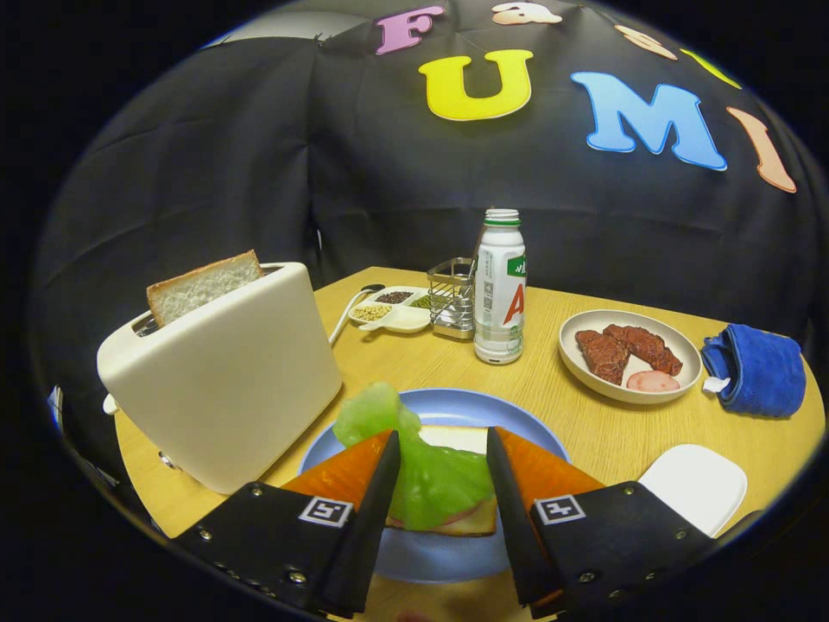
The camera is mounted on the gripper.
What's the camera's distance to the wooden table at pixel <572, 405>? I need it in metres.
0.277 m
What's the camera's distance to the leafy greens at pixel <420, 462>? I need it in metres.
0.123 m
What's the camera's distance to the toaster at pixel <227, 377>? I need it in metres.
0.158 m
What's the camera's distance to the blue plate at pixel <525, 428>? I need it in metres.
0.222 m
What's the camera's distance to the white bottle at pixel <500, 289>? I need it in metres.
0.313 m
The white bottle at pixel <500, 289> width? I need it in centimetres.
6.0 cm
